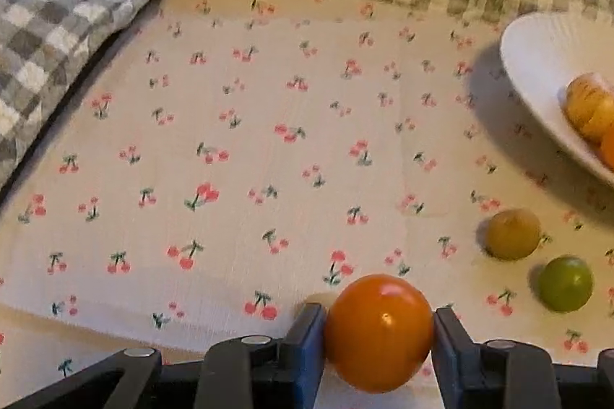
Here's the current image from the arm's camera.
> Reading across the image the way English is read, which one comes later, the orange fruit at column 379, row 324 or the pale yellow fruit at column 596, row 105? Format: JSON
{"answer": "the pale yellow fruit"}
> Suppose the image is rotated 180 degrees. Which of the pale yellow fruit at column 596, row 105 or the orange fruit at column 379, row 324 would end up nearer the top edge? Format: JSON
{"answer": "the orange fruit"}
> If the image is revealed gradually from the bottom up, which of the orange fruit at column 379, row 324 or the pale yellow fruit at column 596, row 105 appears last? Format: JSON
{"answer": "the pale yellow fruit"}
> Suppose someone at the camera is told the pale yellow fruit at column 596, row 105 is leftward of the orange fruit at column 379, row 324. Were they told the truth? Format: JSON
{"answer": "no"}
